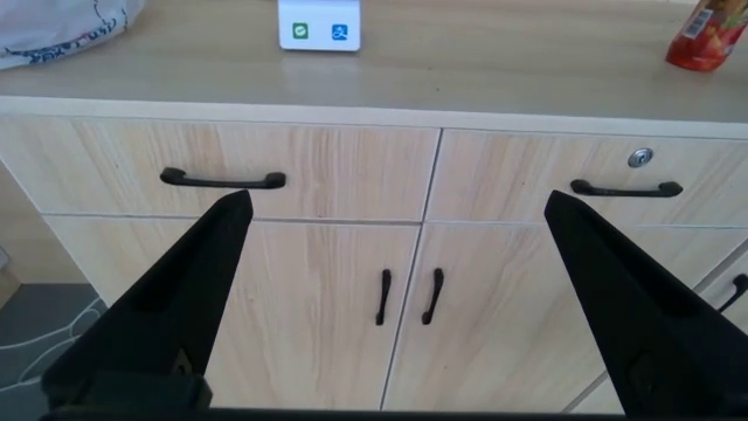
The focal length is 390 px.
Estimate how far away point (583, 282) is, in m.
0.112
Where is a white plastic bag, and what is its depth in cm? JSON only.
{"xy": [59, 28], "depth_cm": 40.4}
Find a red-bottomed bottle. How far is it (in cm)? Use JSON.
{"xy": [707, 42], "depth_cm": 48.7}
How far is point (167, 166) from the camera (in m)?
0.411
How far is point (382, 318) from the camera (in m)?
0.598
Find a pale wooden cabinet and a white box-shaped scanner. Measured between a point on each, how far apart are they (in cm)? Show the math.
Pale wooden cabinet: at (339, 152), depth ≈ 40.6 cm
White box-shaped scanner: at (320, 23), depth ≈ 44.4 cm
Difference across the image ≈ 15.9 cm
Depth difference = 44.4 − 40.6 = 3.8 cm
Total distance = √(difference across the image² + depth difference²) = √(15.9² + 3.8²) = 16.3 cm
